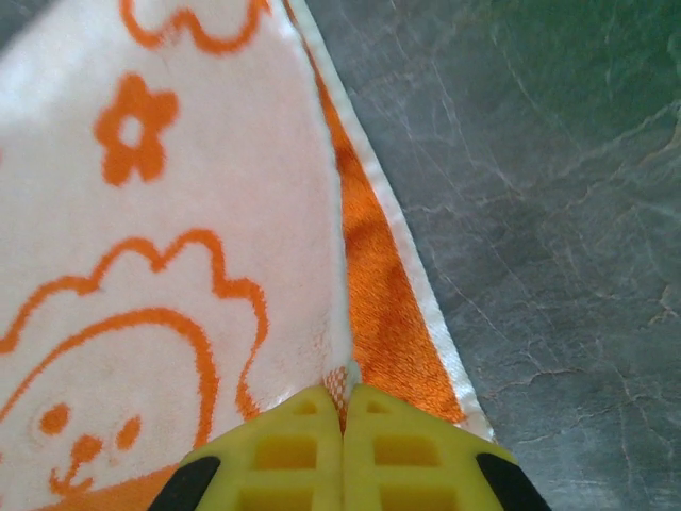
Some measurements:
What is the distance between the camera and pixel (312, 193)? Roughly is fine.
16 centimeters
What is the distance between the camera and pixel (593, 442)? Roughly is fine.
14 centimeters
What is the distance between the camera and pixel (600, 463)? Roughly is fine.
14 centimeters
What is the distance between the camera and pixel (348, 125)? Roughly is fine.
16 centimeters
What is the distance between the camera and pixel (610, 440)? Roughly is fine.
14 centimeters
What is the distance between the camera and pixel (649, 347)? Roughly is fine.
13 centimeters
